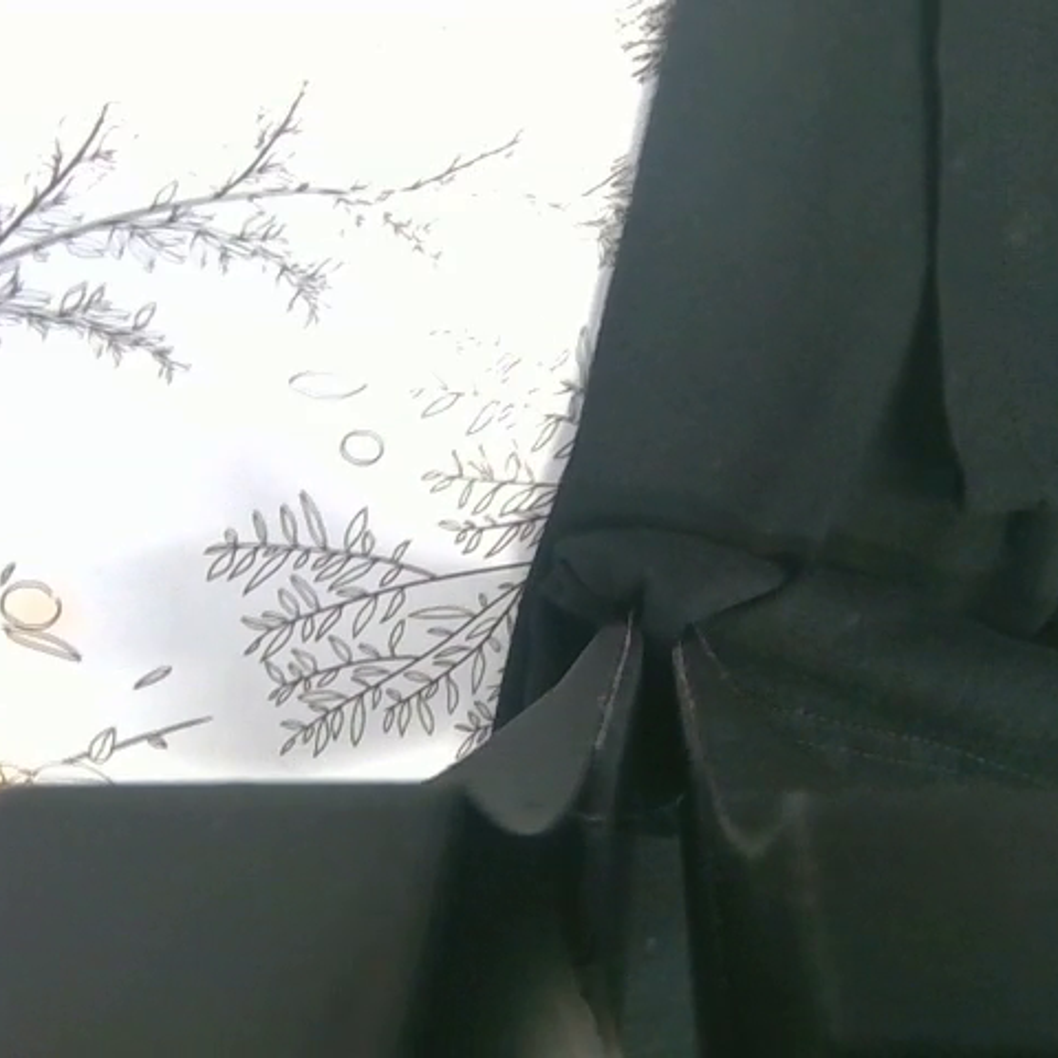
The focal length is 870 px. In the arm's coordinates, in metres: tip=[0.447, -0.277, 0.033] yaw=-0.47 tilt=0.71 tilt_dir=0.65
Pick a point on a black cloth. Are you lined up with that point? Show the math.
Black cloth: at (981, 419)
Spot straight below the gripper: (645, 635)
Offset right in the picture ≈ 0.072 m
Offset up in the picture ≈ 0.034 m
Picture right, in the arm's axes = (cos(yaw), sin(yaw)) = (cos(-0.47), sin(-0.47)) = (0.892, -0.453)
Picture up, in the arm's axes = (-sin(yaw), cos(yaw)) = (0.453, 0.892)
Move = offset right * picture right + offset up * picture up = 0.072 * (0.892, -0.453) + 0.034 * (0.453, 0.892) = (0.080, -0.002) m
Goal = tip + move = (0.447, -0.277) + (0.080, -0.002) = (0.527, -0.279) m
Distance to move = sqrt(0.080^2 + (-0.002)^2) = 0.080 m
Lined up (within 0.02 m)? 0.080 >= 0.02, so no
